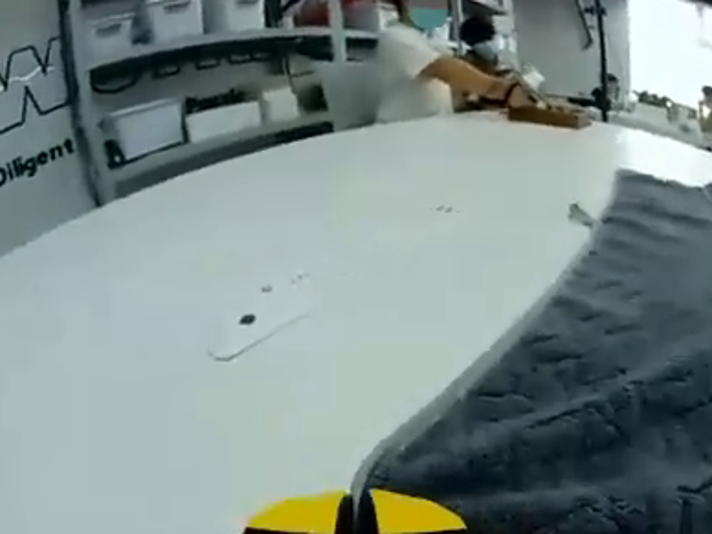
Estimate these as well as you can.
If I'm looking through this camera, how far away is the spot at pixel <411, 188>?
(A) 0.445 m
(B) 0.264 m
(A) 0.445 m
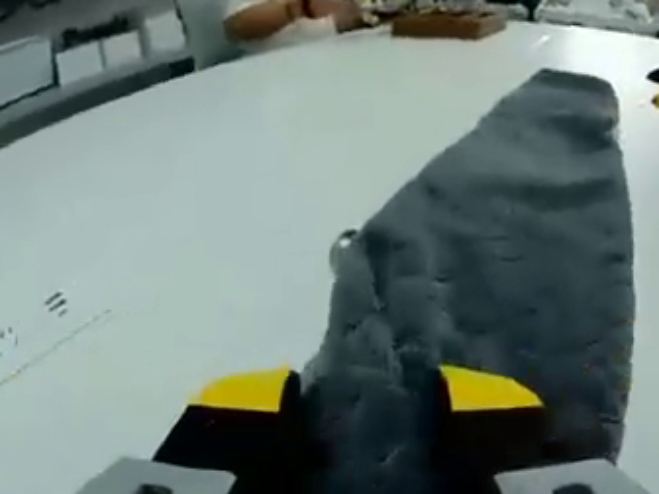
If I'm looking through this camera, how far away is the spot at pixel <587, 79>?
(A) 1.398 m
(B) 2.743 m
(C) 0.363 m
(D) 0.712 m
(C) 0.363 m
